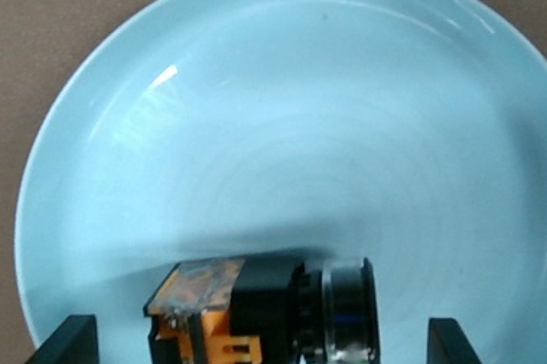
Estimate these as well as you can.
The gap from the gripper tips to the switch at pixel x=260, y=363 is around 0.7 cm.
